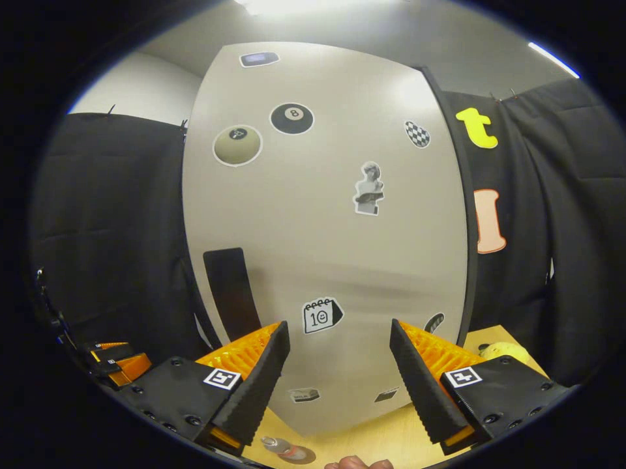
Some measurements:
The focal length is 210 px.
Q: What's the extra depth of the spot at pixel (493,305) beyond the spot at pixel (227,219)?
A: around 16.7 inches
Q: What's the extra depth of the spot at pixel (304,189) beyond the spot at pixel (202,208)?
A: around 1.1 inches
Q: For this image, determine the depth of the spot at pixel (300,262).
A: around 7.5 inches
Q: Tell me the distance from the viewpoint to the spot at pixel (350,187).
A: around 8.0 inches
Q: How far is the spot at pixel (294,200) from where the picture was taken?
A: around 7.4 inches
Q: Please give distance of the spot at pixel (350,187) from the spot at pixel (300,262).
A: around 3.9 inches
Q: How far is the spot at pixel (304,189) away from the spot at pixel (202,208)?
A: around 3.7 inches
